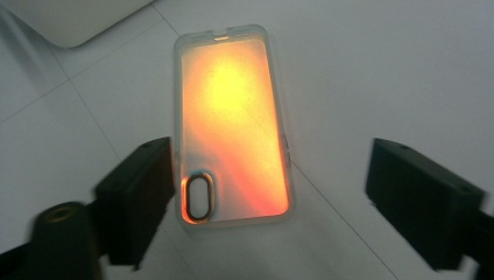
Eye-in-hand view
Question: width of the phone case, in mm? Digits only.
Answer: 75

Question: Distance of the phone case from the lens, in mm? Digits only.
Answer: 175

